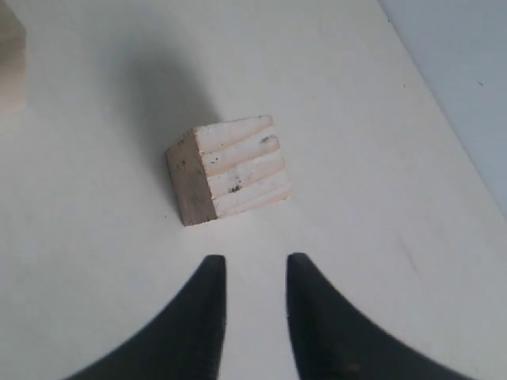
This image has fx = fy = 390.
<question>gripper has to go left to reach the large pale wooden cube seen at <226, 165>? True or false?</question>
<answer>true</answer>
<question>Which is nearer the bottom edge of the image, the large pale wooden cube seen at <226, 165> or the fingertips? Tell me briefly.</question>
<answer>The fingertips are nearer the bottom of the image than the large pale wooden cube seen at <226, 165>.</answer>
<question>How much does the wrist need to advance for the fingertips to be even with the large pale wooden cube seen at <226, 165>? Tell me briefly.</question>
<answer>9.2 cm ahead.</answer>
